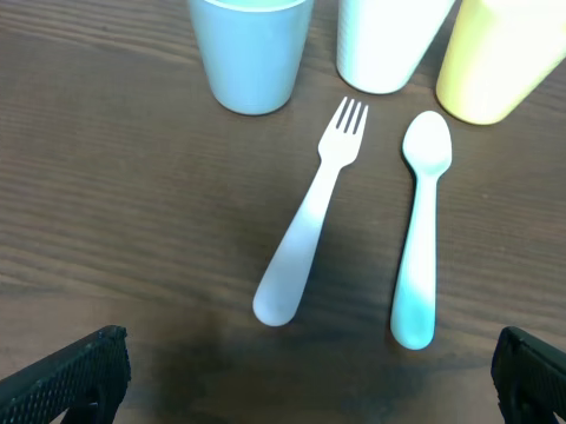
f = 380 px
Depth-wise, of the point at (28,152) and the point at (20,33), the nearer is the point at (28,152).
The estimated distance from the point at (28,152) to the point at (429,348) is 254 mm.
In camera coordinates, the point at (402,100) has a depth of 283 mm.
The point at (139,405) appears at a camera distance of 169 mm.
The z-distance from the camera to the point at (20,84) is 267 mm.
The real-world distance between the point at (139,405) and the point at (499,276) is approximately 196 mm.
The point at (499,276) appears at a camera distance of 211 mm.
